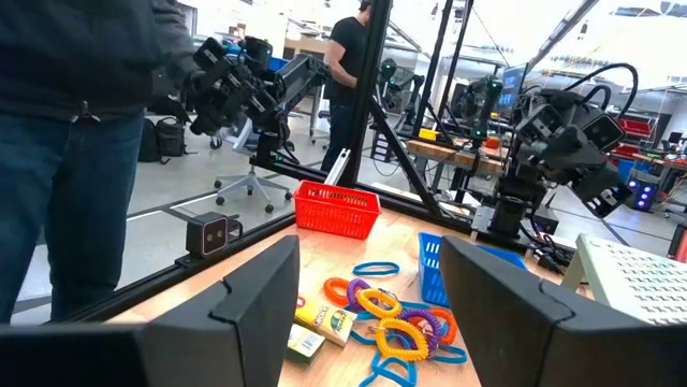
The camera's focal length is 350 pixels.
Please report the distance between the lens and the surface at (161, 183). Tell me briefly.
The camera is separated from the surface at (161, 183) by 287.2 cm.
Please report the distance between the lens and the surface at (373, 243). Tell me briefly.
The camera is separated from the surface at (373, 243) by 60.9 cm.
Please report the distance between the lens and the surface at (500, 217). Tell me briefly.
The camera is separated from the surface at (500, 217) by 70.9 cm.
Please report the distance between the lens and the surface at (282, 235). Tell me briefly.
The camera is separated from the surface at (282, 235) by 57.2 cm.
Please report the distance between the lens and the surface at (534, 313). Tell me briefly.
The camera is separated from the surface at (534, 313) by 6.2 cm.
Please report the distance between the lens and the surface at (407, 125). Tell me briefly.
The camera is separated from the surface at (407, 125) by 247.3 cm.
